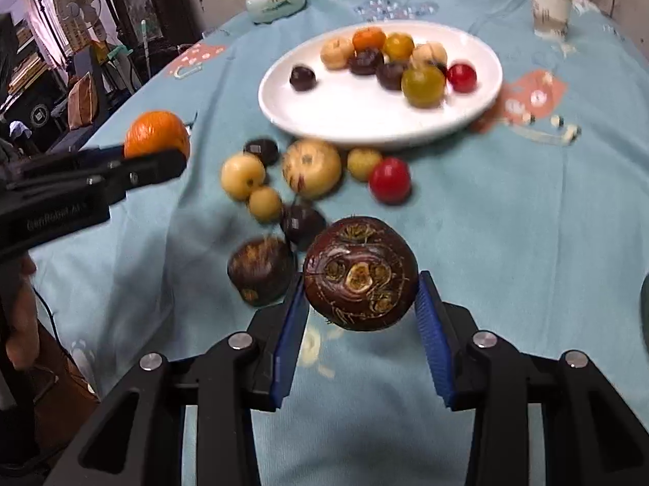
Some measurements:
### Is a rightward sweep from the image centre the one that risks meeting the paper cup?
yes

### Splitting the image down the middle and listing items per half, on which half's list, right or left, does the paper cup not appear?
left

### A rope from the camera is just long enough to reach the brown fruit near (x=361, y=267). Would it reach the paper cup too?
no

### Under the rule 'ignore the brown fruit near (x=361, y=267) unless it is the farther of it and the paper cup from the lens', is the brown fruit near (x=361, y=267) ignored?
yes

